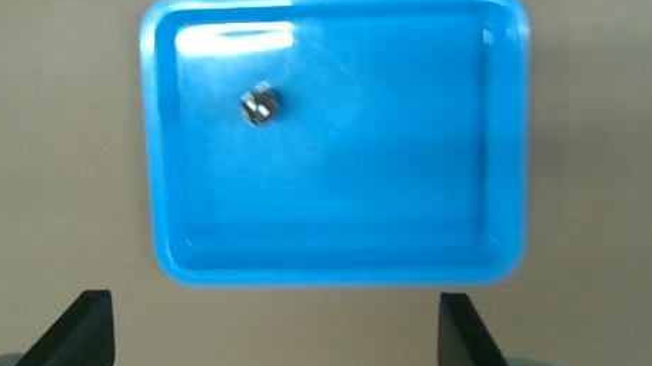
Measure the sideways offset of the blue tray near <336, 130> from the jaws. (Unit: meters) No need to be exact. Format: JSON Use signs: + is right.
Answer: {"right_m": 0.03}
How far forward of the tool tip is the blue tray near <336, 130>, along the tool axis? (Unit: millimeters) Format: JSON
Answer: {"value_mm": 354}
